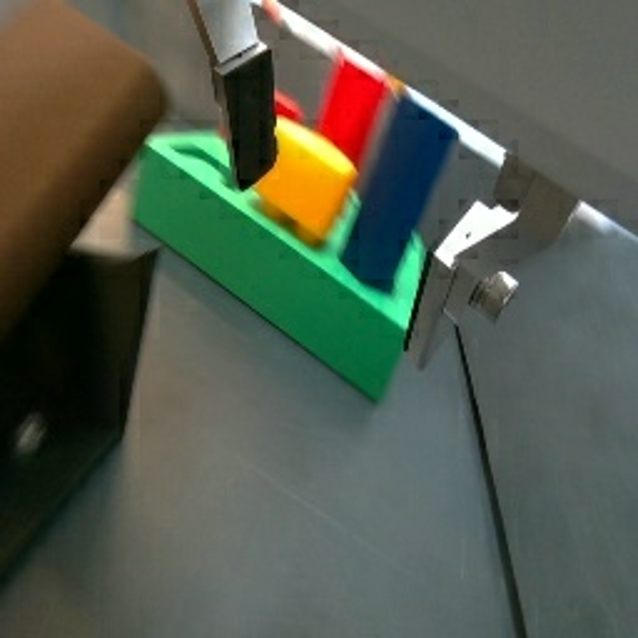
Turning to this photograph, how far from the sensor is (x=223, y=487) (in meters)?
0.18

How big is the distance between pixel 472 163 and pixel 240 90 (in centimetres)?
45.6

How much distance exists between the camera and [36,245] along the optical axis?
13.0 centimetres

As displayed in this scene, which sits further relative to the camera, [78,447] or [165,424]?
[165,424]

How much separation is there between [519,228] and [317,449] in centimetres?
16.6

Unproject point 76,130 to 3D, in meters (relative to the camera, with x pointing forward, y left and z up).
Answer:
(0.141, 0.086, 0.052)

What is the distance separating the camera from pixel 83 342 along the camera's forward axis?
162mm

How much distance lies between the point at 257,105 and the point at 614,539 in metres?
0.24

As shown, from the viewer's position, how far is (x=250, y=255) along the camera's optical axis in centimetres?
29.0

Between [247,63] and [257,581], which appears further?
[257,581]

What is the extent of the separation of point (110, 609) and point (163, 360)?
0.11 m

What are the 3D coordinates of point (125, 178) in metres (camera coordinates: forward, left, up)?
(0.359, 0.173, 0.098)

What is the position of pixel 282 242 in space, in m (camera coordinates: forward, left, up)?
(0.280, 0.021, 0.041)

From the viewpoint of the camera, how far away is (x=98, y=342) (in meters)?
0.16

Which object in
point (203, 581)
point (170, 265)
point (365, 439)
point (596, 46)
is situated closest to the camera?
point (596, 46)

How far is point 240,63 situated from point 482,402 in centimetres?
29.7

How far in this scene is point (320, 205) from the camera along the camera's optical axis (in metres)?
0.28

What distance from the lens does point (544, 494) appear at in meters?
0.24

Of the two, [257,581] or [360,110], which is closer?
[257,581]

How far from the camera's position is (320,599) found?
16.8 centimetres

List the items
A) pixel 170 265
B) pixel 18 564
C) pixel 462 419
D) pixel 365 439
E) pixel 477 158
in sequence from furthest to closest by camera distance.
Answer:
pixel 477 158 → pixel 462 419 → pixel 170 265 → pixel 365 439 → pixel 18 564

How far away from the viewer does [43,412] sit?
0.16 metres
